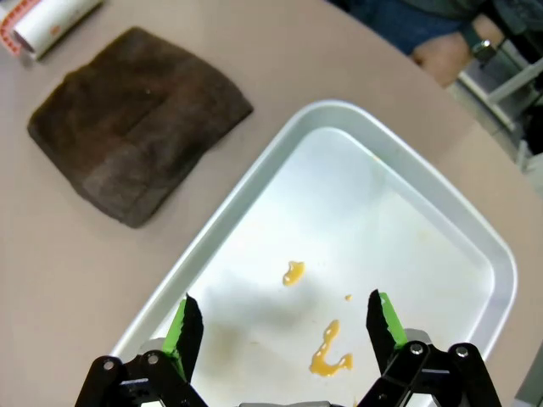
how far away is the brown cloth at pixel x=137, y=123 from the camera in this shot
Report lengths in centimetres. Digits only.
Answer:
23.4
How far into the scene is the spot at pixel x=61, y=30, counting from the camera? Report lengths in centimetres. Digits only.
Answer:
23.9
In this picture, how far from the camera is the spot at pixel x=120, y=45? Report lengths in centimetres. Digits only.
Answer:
25.5
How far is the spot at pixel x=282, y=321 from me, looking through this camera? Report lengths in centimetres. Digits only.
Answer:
23.9
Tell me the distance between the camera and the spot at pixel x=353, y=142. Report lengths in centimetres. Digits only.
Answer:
27.3
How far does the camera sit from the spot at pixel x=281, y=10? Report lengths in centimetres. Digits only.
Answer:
29.4
